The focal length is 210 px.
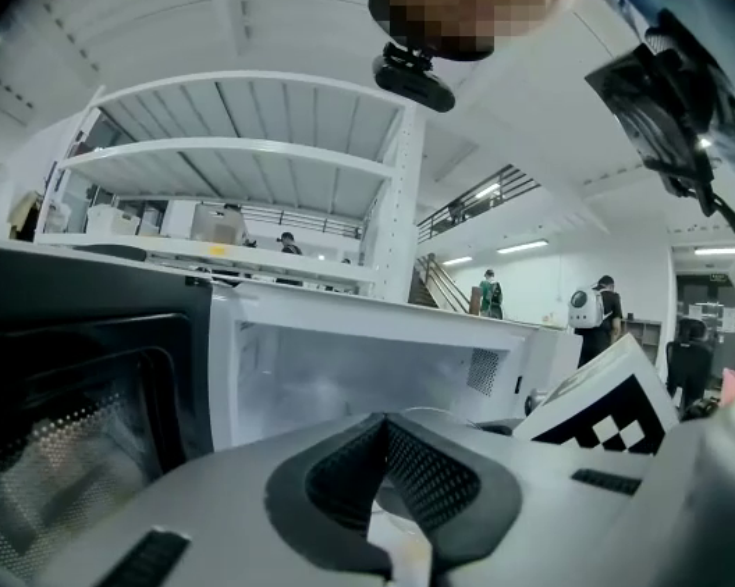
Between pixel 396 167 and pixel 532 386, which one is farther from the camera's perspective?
pixel 396 167

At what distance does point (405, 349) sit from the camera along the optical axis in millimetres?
437

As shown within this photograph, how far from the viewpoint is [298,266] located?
2.230ft

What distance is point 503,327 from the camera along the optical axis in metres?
0.193

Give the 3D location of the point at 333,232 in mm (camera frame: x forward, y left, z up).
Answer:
(5208, 860, 1524)

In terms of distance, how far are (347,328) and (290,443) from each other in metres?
0.099

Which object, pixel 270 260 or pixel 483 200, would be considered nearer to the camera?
pixel 270 260

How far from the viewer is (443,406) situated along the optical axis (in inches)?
11.78

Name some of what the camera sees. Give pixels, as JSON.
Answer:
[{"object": "mesh window", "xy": [56, 417]}]

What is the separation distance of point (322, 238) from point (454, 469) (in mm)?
5410

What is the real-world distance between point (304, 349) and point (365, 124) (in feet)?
3.801

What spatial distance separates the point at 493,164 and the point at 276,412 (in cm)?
464.2

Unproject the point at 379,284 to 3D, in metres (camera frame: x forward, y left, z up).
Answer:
(0.729, -0.041, 0.032)

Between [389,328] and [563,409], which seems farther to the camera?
[389,328]

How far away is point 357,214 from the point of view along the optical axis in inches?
48.99

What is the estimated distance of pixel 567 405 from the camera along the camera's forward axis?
0.062 metres

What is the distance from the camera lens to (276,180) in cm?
93.2

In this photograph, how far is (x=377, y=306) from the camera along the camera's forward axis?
165 millimetres
